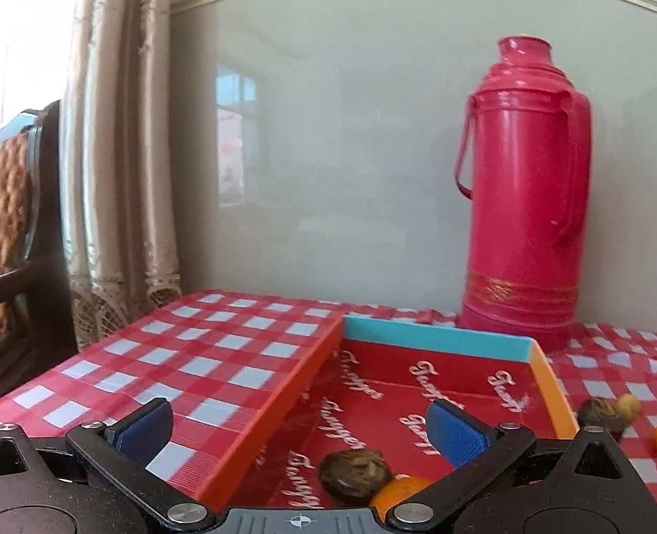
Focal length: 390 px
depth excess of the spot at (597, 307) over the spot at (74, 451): 40.5 centimetres
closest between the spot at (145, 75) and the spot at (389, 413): the spot at (389, 413)
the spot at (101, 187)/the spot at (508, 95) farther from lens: the spot at (101, 187)
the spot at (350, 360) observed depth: 32.6 centimetres
